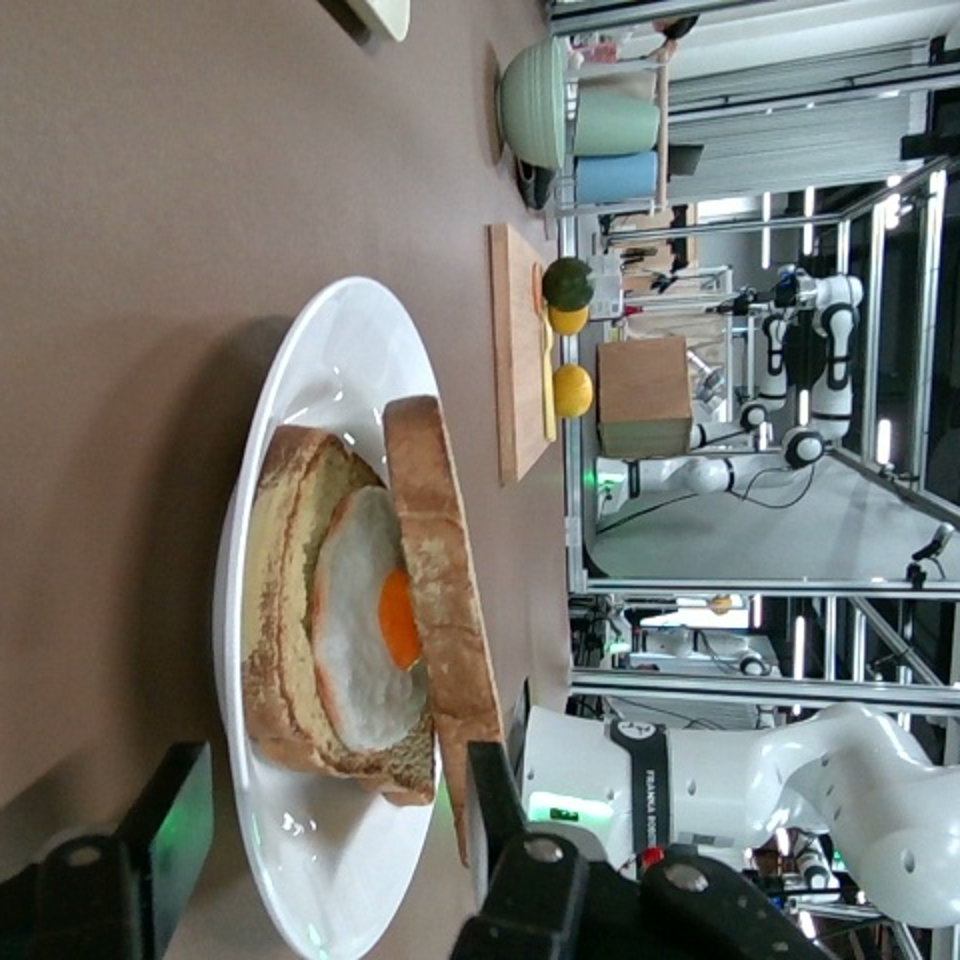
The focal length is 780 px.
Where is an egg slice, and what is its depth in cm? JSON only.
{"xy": [373, 679], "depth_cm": 25.2}
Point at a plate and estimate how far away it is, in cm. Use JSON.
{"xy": [333, 851], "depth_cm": 25.2}
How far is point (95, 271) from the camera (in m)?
0.175
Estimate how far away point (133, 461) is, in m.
0.187
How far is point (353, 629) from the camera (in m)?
0.245
